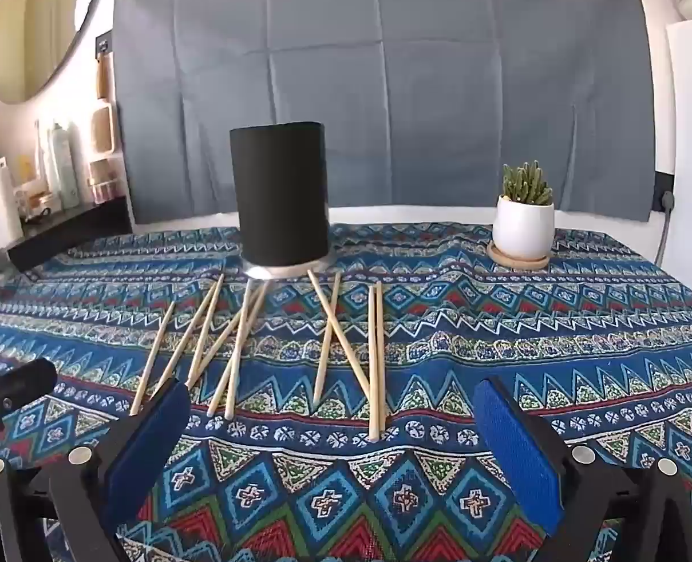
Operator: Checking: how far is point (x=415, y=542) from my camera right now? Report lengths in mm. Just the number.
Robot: 116
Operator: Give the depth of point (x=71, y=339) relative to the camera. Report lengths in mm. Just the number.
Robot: 260
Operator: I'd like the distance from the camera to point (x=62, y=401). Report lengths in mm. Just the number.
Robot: 185
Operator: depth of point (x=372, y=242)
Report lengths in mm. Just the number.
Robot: 461
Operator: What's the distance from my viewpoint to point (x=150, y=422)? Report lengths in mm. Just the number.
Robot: 77
